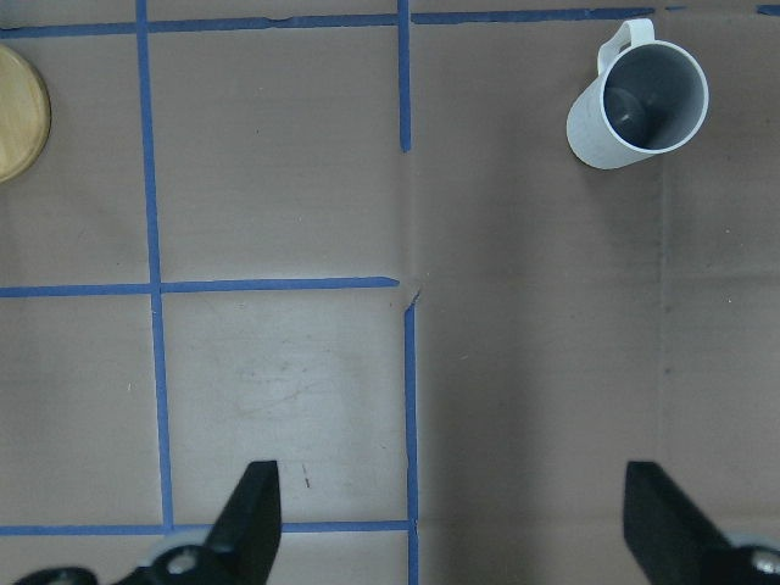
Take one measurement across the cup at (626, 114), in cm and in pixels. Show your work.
Real size ≈ 11.6 cm
Edges: (586, 162), (683, 49)
Size in the image = √((683 − 586)² + (162 − 49)²) = 149 px
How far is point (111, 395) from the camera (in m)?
0.544
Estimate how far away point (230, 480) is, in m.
0.549
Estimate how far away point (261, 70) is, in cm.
52.1
